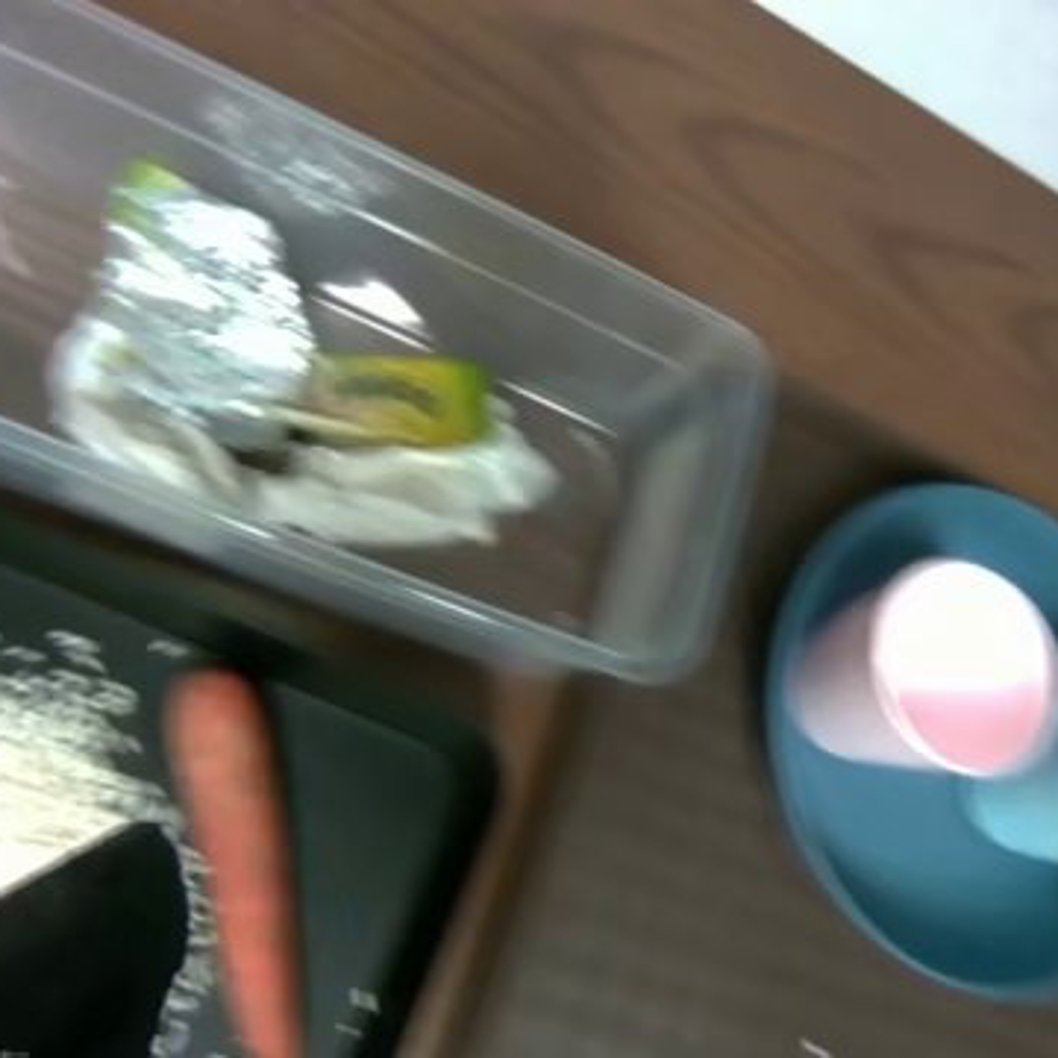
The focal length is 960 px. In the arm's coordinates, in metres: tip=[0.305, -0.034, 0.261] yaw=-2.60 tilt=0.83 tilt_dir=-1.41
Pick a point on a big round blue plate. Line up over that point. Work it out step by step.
Big round blue plate: at (965, 906)
Going straight down, the gripper lands at: (327, 834)
Gap right in the picture ≈ 0.261 m
Gap up in the picture ≈ -0.028 m
Picture right, in the arm's axes = (cos(yaw), sin(yaw)) = (cos(-2.60), sin(-2.60)) = (-0.857, -0.516)
Picture up, in the arm's axes = (-sin(yaw), cos(yaw)) = (0.516, -0.857)
Move = gap right × picture right + gap up × picture up = 0.261 × (-0.857, -0.516) + (-0.028) × (0.516, -0.857) = (-0.238, -0.111) m
Target = tip + move = (0.305, -0.034) + (-0.238, -0.111) = (0.067, -0.145) m
Distance to move = √((-0.238)² + (-0.111)²) = 0.263 m
Lined up before moving (within 0.02 m)? 0.263 ≥ 0.02, so no
